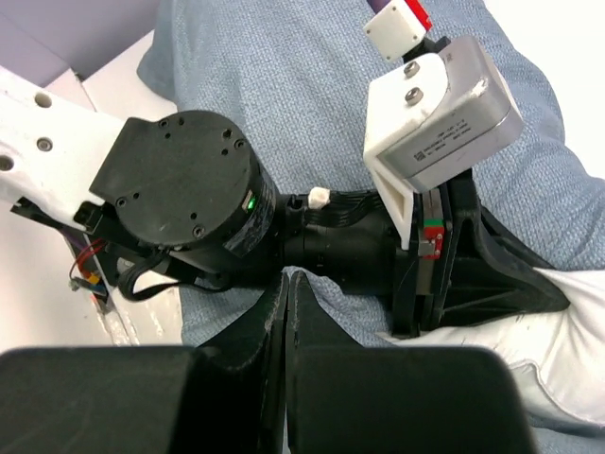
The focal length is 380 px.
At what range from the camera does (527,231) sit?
23.2 centimetres

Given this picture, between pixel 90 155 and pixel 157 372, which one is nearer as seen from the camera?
pixel 157 372

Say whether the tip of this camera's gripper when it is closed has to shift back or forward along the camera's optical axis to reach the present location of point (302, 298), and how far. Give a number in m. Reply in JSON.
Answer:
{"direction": "back", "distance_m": 0.039}

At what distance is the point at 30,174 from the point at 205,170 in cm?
10.0

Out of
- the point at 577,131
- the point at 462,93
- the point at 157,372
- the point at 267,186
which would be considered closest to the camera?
the point at 157,372

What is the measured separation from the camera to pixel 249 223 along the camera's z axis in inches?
5.81

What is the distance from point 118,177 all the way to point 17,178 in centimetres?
6.6

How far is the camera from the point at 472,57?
0.110m

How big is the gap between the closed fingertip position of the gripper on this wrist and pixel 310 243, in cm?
4.4

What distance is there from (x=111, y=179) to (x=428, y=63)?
4.96 inches

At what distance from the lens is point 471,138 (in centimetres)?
11.6

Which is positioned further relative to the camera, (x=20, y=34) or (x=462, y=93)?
(x=20, y=34)

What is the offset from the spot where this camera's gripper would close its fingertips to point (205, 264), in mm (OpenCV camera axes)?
(-39, -4, 18)

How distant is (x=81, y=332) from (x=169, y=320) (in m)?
0.129

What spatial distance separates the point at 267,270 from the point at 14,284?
1.600ft

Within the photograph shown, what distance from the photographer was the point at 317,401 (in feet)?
0.102

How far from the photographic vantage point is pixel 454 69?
0.367 feet

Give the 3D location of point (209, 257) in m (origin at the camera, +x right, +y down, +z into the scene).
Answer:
(-0.039, 0.012, 0.155)

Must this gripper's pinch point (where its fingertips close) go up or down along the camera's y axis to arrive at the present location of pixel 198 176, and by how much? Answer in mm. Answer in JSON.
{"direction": "up", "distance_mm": 39}

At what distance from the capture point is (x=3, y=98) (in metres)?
0.170

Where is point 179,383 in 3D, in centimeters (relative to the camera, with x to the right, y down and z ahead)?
(-1.1, 1.3, 3.2)

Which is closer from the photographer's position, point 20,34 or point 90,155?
point 90,155

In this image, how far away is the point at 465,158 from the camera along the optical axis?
122 millimetres

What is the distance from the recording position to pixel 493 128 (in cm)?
11.3

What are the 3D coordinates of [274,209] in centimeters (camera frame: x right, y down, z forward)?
(-1.3, -0.9, 16.7)

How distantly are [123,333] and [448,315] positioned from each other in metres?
0.389

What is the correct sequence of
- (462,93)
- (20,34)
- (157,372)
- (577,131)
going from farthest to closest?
(20,34) > (577,131) > (462,93) > (157,372)
